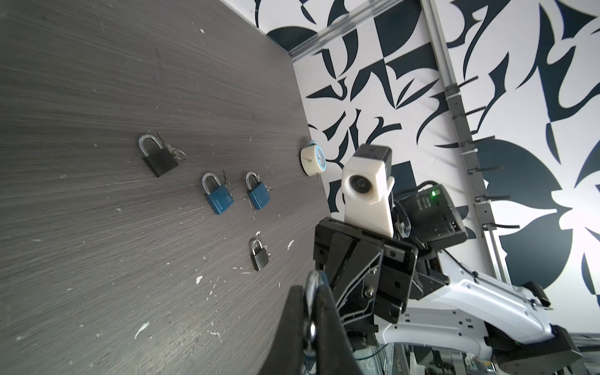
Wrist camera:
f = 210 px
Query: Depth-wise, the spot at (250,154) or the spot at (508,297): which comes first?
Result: spot at (508,297)
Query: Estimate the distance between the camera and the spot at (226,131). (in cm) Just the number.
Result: 41
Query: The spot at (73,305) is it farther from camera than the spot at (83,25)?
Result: no
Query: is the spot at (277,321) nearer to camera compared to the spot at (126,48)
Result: no
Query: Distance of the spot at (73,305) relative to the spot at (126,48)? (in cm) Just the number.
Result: 29
